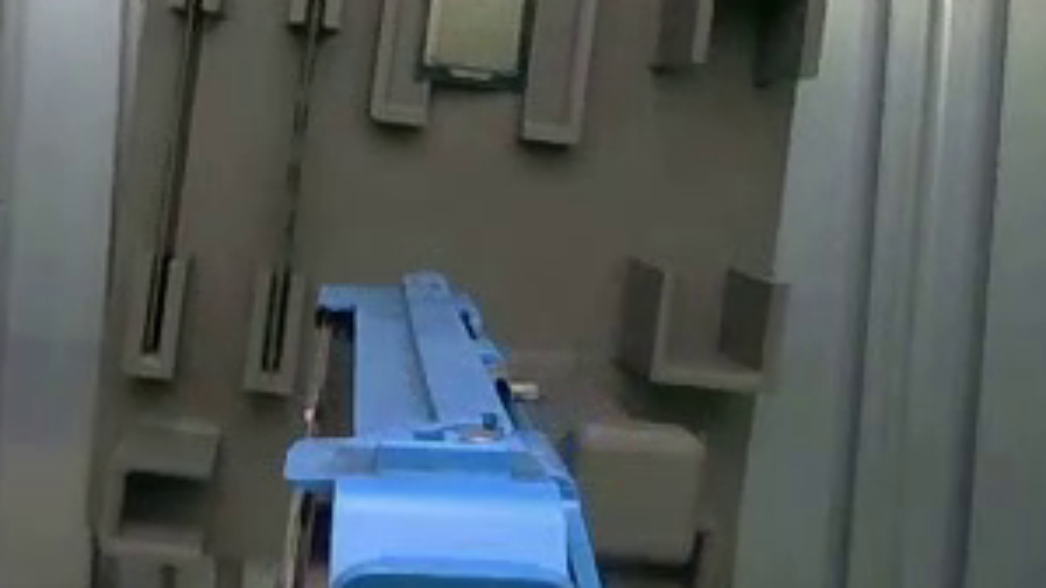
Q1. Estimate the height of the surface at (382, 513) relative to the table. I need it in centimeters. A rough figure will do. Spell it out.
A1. thirty-three centimetres

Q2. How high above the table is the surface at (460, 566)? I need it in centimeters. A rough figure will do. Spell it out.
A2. thirty-three centimetres

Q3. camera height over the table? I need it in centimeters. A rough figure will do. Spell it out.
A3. forty-four centimetres

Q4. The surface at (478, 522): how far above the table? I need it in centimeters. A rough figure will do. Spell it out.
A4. thirty-three centimetres

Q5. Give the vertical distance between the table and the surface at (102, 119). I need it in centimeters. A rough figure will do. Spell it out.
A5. zero centimetres

